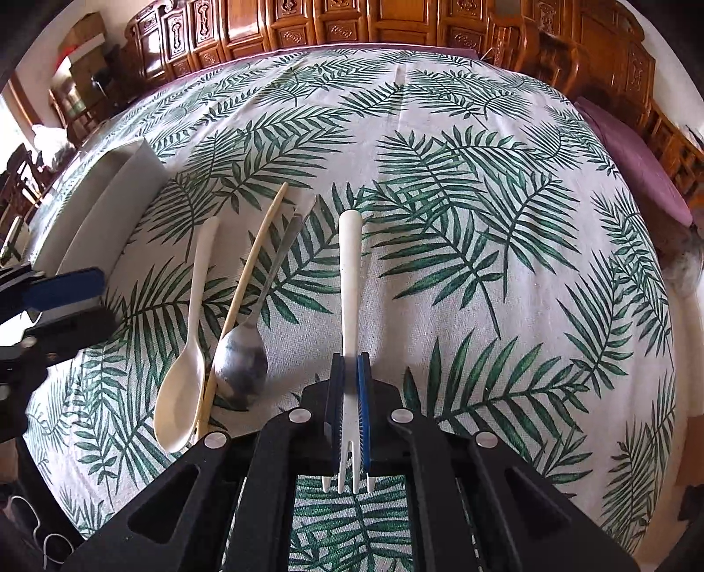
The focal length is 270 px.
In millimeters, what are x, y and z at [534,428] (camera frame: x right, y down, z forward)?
(96, 68, 104)

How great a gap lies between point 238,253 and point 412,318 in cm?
11.4

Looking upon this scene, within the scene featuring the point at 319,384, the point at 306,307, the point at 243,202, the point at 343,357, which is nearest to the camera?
the point at 319,384

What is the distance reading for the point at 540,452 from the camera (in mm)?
98

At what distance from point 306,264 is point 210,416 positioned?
4.02 inches

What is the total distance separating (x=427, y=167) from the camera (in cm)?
18.2

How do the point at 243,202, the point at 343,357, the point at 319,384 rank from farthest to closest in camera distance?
the point at 243,202 → the point at 343,357 → the point at 319,384

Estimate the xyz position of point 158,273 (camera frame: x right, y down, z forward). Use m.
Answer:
(-0.143, -0.017, 0.164)

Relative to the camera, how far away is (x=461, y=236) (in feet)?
0.506

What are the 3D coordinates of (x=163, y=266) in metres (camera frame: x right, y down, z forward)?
(-0.140, -0.023, 0.166)

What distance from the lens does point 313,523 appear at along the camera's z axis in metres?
0.096

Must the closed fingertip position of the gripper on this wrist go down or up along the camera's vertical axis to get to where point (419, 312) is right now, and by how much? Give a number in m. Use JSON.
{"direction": "up", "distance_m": 0.029}

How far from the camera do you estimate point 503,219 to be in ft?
0.519

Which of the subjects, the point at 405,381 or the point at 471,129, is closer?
the point at 405,381

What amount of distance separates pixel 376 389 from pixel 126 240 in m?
0.250

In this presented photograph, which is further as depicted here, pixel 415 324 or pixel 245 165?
pixel 245 165

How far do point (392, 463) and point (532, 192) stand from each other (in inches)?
8.28

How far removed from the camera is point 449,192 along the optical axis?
17.0cm

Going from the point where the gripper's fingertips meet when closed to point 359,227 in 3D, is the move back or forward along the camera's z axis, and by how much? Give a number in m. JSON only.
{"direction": "forward", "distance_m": 0.022}

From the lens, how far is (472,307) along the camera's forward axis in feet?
0.444

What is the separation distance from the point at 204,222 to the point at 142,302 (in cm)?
7.6

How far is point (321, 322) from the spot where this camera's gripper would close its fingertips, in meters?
0.030

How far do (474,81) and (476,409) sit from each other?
40.7 centimetres

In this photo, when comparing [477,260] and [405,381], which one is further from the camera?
[477,260]

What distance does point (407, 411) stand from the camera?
8.1 centimetres

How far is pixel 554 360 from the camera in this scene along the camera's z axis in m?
0.117

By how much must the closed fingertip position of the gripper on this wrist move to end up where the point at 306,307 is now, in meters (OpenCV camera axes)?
(-0.025, -0.031, 0.014)
